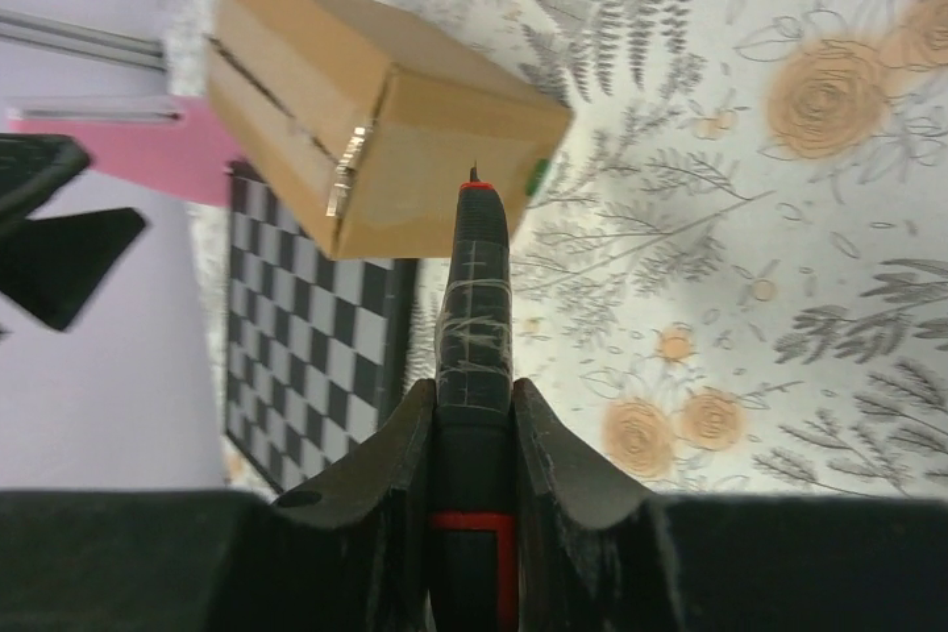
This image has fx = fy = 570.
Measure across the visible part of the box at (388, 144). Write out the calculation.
Real size ≈ 20.7 cm
Opposite edges: (208, 52), (522, 213)
Size in pixels = √((522 − 208)² + (213 − 52)²) = 353 px
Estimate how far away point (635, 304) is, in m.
0.287
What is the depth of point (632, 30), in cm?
27.6
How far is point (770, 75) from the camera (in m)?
0.233
